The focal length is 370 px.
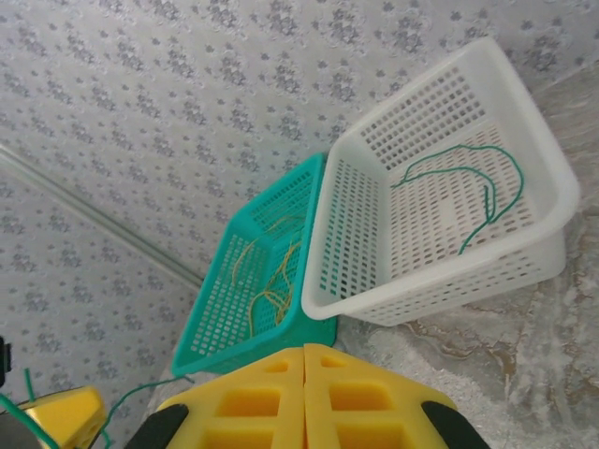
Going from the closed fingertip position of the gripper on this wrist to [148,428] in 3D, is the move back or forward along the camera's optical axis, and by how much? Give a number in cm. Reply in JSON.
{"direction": "back", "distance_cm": 3.6}

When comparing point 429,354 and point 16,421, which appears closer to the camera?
point 16,421

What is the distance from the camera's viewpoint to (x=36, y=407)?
0.24 meters

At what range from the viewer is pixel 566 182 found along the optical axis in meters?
0.25

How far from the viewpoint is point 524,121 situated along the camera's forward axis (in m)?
0.32

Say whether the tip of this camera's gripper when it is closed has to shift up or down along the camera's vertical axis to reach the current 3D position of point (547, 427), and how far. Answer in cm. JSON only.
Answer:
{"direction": "down", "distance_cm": 11.2}

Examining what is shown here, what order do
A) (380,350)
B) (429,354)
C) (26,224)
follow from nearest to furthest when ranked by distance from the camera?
(429,354)
(380,350)
(26,224)

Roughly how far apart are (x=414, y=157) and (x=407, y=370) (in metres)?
0.33

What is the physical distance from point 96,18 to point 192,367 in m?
0.54

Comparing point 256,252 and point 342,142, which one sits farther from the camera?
point 256,252

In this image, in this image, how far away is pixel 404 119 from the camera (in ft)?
1.79

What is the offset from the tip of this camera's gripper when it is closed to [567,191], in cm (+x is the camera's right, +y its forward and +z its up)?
(17.9, 15.1, 5.8)

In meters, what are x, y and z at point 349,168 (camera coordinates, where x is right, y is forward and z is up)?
(0.076, 0.569, 0.087)

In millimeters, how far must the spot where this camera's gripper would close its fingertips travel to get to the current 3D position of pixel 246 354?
360

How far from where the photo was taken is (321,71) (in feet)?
1.78

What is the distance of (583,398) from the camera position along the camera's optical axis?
0.843 feet

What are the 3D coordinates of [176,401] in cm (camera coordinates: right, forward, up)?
(-2.2, 6.5, -3.2)

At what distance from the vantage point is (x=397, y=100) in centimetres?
53.4

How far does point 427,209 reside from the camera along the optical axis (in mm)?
489

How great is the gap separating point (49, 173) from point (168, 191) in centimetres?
29.2

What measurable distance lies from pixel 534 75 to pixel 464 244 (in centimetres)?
29.1

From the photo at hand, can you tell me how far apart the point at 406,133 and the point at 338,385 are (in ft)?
1.76

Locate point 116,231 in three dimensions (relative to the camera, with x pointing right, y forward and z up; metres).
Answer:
(-0.458, 0.905, -0.016)

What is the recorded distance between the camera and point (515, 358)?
0.30 meters

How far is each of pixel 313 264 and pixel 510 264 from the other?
0.665 ft

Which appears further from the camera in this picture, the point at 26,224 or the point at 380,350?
the point at 26,224

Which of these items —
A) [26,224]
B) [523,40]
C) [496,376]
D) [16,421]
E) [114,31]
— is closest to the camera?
[16,421]
